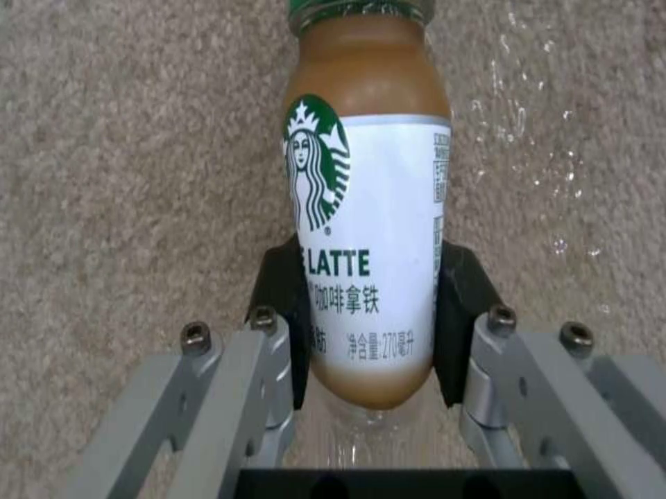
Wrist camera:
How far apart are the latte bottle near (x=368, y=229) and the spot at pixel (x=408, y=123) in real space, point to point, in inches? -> 0.9 inches
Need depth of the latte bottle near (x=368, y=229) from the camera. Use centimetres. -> 9.1 centimetres
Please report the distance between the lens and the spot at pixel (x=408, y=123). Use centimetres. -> 8.6 centimetres
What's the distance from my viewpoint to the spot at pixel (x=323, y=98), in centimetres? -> 8.7 centimetres
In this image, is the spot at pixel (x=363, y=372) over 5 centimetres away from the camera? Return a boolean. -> true
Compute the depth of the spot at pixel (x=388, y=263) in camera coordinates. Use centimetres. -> 9.4 centimetres
